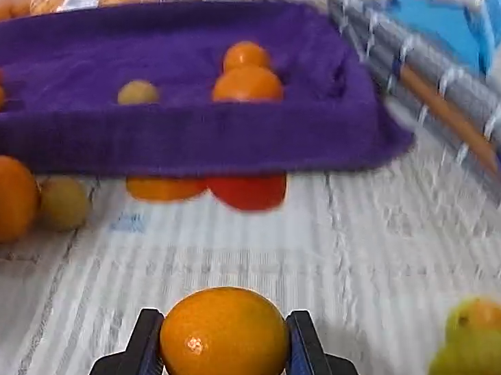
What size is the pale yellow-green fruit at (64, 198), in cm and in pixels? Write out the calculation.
Actual size ~ 2.5 cm
Edge pixels: (63, 231), (66, 177)
Apparent size = sqrt((66 - 63)**2 + (231 - 177)**2) = 54 px
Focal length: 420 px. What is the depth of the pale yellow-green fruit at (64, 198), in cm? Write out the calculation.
Distance from the camera = focal length * actual size / apparent size = 420 * 2.5 / 54 = 19.4 cm
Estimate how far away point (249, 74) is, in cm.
22.8
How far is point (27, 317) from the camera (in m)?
0.156
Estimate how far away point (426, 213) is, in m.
0.197
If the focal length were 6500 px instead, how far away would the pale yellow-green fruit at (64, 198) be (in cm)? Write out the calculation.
Distance from the camera = focal length * actual size / apparent size = 6500 * 2.5 / 54 = 300.9 cm
